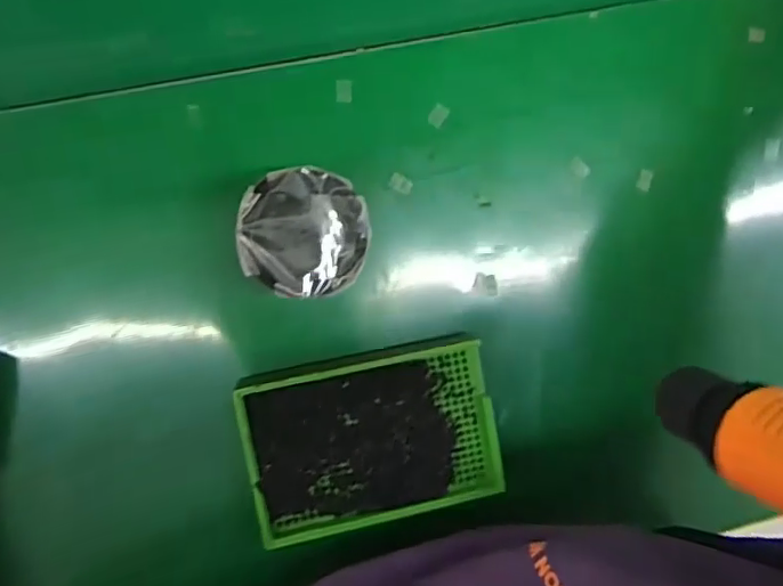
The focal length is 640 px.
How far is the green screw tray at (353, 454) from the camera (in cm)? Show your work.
Opposite edges: (245, 462), (494, 409)
True size ≈ 14.2 cm
Apparent size = √((494 − 245)² + (462 − 409)²) = 255 px
Depth = focal length × true size / apparent size = 640 × 14.2 / 255 = 35.6 cm
